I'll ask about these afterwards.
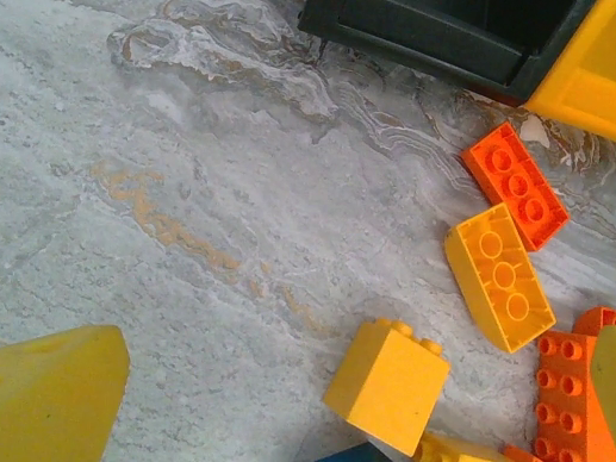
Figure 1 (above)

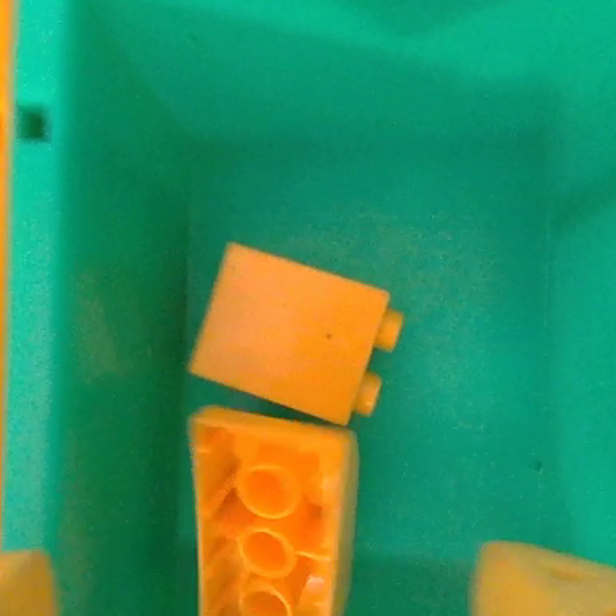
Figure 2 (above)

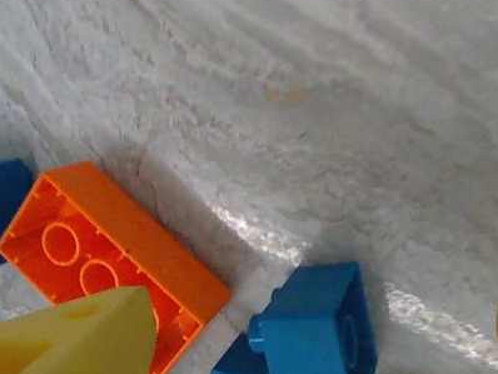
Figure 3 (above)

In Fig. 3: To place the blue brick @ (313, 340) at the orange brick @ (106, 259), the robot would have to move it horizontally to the left in the image.
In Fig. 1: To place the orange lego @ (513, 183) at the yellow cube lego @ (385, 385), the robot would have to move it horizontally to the left in the image.
